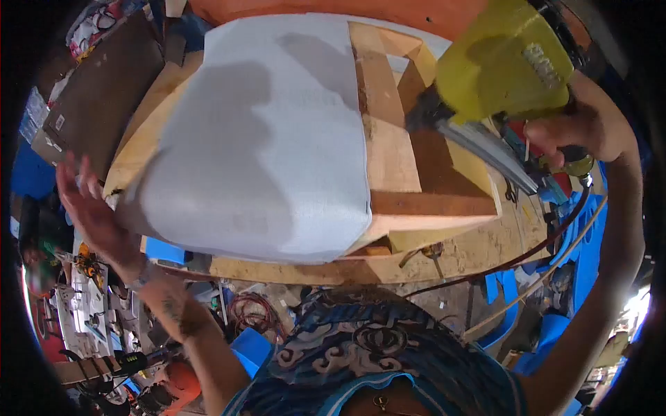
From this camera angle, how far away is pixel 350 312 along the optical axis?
0.32 metres

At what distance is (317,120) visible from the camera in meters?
0.18

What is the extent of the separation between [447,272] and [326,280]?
0.38 metres

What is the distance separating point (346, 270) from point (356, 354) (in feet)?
1.20

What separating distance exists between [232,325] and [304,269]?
1.10 metres

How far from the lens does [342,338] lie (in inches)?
9.22

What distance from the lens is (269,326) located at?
120.6cm

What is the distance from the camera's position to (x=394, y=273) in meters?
0.56

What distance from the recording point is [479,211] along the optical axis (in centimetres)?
19.2

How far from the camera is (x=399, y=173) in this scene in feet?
0.62

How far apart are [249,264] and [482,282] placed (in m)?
1.75

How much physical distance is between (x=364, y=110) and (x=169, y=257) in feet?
2.14

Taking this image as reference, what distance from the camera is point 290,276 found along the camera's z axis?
1.767 ft

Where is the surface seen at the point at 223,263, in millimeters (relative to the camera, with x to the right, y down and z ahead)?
(-320, 162, 525)

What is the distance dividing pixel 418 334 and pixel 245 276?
468 mm

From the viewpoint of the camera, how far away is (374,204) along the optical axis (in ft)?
0.58

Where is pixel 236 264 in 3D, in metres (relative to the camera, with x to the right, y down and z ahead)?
(-0.277, 0.159, 0.530)

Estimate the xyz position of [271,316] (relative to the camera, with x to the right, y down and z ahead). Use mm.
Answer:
(-425, 718, 1218)
